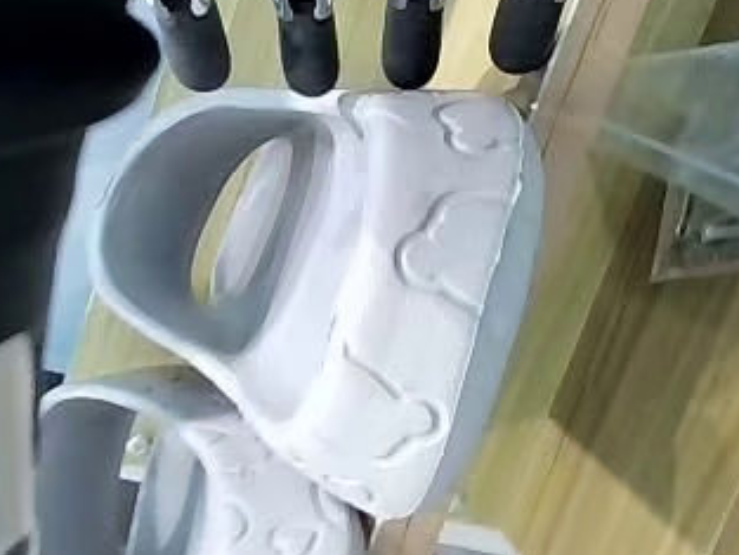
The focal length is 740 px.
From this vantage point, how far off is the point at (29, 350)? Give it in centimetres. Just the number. 7.3
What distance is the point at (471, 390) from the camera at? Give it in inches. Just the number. 5.7
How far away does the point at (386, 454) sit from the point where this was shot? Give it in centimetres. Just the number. 14.6
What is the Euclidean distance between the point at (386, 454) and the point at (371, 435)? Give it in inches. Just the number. 0.2
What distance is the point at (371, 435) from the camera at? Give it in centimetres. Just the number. 14.5
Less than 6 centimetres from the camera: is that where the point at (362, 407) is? No.
